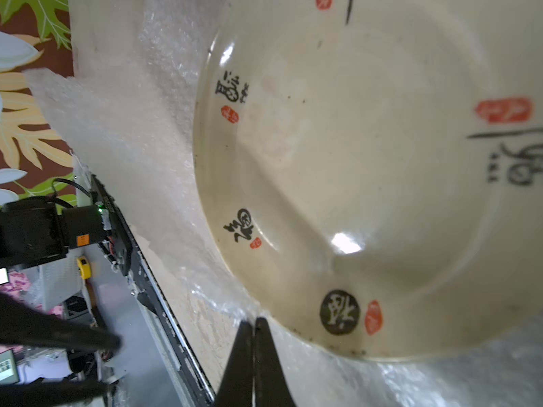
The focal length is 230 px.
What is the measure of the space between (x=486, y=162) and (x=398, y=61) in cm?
3.9

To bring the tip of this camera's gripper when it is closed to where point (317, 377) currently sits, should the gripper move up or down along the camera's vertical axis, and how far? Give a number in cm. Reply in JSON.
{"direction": "down", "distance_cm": 4.1}

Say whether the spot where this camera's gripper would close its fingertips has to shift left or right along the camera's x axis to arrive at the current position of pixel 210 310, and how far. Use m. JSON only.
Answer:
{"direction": "left", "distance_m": 0.046}

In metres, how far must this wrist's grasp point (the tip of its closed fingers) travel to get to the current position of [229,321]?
0.099

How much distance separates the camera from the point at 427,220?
0.277 feet

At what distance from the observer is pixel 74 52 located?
1.303ft

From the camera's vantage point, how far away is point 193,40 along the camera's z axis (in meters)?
0.153

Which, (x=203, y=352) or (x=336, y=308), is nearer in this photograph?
(x=336, y=308)

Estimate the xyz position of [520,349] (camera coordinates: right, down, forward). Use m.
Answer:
(0.076, 0.042, 0.078)

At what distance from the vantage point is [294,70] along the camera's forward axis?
103mm

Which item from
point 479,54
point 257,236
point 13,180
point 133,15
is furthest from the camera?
point 13,180

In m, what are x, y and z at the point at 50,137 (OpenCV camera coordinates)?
(-0.529, -0.147, 0.492)

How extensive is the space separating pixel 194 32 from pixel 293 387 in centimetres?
22.7

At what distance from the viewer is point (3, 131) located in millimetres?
430

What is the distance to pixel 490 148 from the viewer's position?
7.1cm

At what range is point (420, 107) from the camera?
0.260 ft

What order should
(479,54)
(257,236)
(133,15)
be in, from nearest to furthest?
(479,54), (257,236), (133,15)

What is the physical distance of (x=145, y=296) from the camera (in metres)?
0.319

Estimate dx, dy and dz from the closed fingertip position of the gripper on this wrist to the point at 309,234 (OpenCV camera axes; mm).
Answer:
(27, -36, 21)

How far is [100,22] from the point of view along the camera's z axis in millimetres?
277

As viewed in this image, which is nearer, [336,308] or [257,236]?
[336,308]

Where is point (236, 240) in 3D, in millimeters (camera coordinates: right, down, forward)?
(-22, 21, 138)

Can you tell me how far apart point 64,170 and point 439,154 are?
76.3 centimetres

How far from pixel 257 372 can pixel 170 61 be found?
20.4cm

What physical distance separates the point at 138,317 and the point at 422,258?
1.391 feet

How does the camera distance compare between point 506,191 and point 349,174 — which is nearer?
point 506,191
